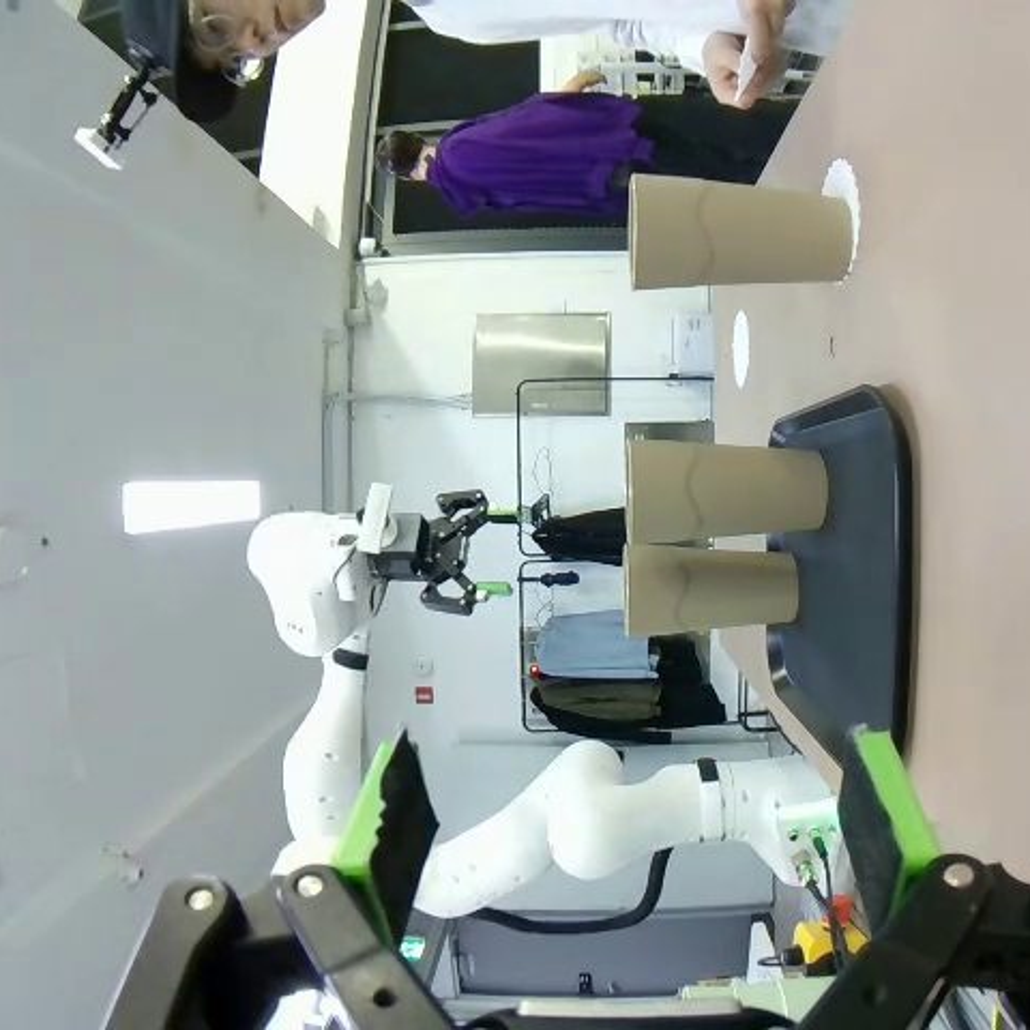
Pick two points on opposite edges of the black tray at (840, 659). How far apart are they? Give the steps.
Real size ≈ 26.2 cm
Edge pixels: (839, 398), (839, 758)
Size in pixels = 758 - 398 = 360 px
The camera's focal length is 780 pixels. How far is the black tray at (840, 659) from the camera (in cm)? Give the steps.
Depth = focal length * real size / size in pixels = 780 * 26.2 / 360 = 56.8 cm
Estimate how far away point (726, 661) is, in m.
4.26
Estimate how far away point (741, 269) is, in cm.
52.6
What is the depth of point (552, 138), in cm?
209.4
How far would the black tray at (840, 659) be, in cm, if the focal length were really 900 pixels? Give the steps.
Depth = focal length * real size / size in pixels = 900 * 26.2 / 360 = 65.5 cm
